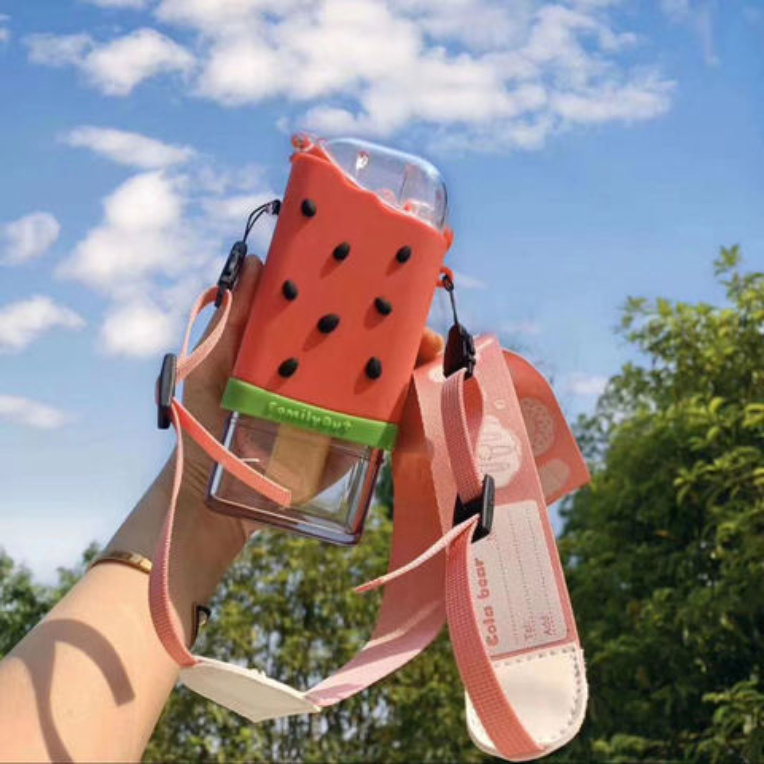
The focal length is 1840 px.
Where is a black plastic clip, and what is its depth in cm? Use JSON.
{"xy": [457, 341], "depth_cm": 87.6}
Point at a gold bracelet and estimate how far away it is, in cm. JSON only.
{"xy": [124, 559], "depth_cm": 82.6}
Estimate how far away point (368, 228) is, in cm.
87.2
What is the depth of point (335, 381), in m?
0.869
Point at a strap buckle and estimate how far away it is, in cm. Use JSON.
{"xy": [166, 390], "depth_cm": 81.6}
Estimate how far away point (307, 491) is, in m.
0.872
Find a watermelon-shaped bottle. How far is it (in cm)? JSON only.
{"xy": [333, 333], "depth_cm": 86.8}
